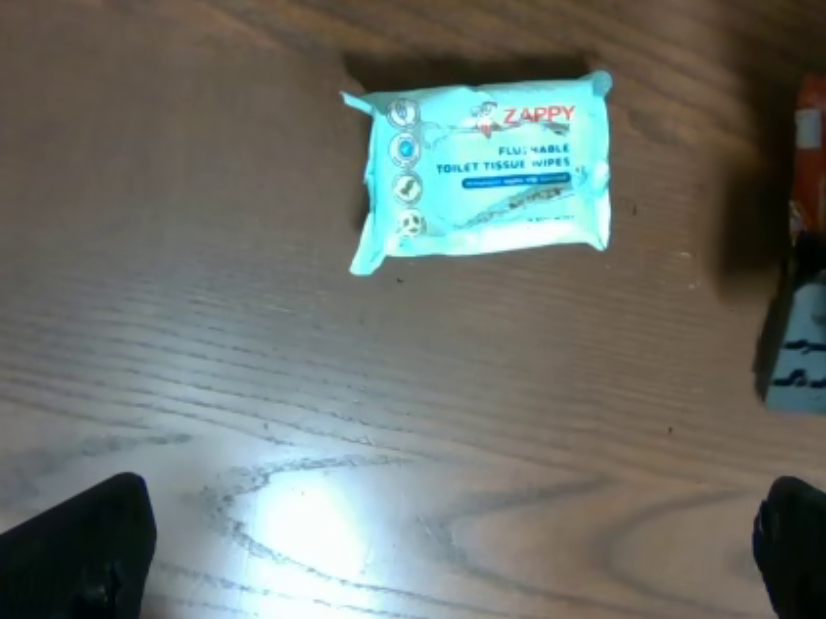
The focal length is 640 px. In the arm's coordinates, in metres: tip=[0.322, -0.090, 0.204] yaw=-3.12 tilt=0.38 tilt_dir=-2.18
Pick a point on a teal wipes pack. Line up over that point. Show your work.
Teal wipes pack: at (484, 169)
Going straight down, the gripper lands at: (344, 292)
Gap right in the picture ≈ 0.058 m
Gap up in the picture ≈ 0.057 m
Picture right, in the arm's axes = (cos(yaw), sin(yaw)) = (cos(-3.12), sin(-3.12)) = (-1.000, -0.022)
Picture up, in the arm's axes = (-sin(yaw), cos(yaw)) = (0.022, -1.000)
Move = gap right × picture right + gap up × picture up = 0.058 × (-1.000, -0.022) + 0.057 × (0.022, -1.000) = (-0.057, -0.058) m
Goal = tip + move = (0.322, -0.090) + (-0.057, -0.058) = (0.265, -0.148) m
Length of the move = √((-0.057)² + (-0.058)²) = 0.081 m
Lined up before the move (within 0.02 m)? 0.081 ≥ 0.02, so no
